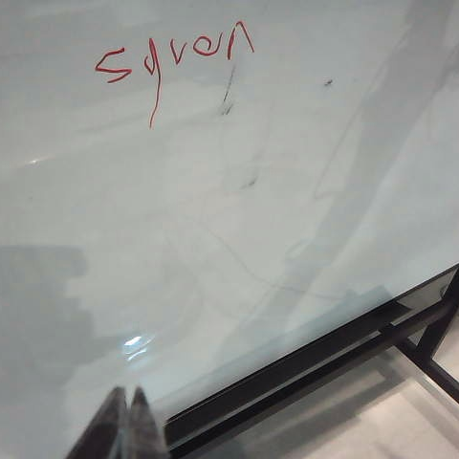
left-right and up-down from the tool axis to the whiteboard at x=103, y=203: left: 5cm and down: 7cm
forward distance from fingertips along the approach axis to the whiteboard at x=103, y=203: 26cm
